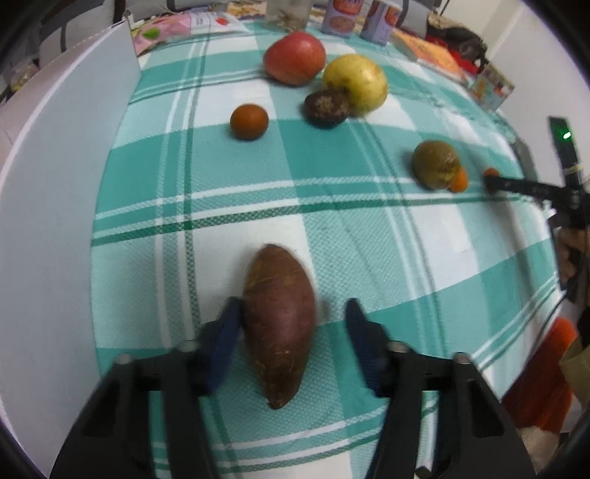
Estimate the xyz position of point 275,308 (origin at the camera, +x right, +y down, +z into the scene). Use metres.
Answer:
(-0.008, 0.029, 0.100)

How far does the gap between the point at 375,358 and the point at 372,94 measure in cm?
21.0

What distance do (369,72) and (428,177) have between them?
0.112m

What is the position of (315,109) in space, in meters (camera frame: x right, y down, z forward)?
(0.020, -0.120, 0.178)

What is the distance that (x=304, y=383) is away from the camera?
0.402 feet

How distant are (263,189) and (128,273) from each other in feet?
0.379

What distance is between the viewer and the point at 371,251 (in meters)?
0.158

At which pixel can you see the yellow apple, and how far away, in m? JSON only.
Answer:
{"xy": [356, 83], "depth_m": 0.164}

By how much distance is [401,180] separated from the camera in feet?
0.612

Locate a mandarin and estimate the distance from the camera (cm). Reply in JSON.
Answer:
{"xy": [459, 181], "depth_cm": 18.0}

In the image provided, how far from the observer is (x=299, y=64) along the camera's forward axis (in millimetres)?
175

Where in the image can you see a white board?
(55, 184)

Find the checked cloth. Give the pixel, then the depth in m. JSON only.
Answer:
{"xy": [332, 155], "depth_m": 0.182}

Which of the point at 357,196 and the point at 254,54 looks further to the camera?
the point at 254,54

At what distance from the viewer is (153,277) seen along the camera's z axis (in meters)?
0.130

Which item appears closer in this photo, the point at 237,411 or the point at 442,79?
the point at 237,411

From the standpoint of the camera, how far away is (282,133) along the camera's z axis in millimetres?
183

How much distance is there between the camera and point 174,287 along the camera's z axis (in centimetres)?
13.1

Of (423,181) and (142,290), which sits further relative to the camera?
(423,181)

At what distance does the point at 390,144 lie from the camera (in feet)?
0.659

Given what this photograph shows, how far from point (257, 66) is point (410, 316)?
31.3 cm
